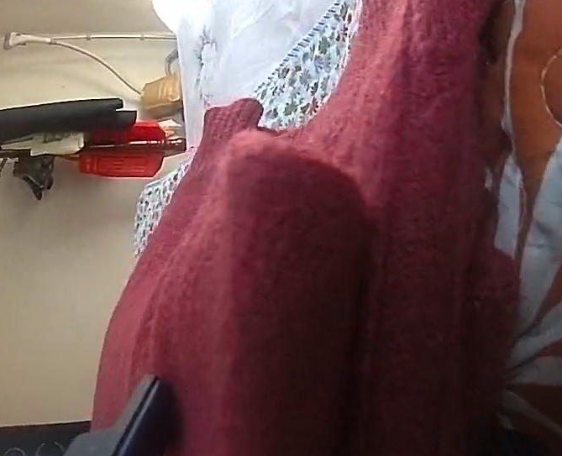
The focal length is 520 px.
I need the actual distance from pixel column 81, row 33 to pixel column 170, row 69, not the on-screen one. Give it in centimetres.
roughly 58.9 centimetres
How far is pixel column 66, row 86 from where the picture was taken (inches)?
roughly 104.3 inches
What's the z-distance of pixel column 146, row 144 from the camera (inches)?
roughly 98.2 inches
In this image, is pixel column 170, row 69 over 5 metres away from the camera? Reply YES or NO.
NO
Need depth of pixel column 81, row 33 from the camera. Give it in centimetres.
roughly 271.9 centimetres
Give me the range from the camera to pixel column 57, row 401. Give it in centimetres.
roughly 245.6 centimetres
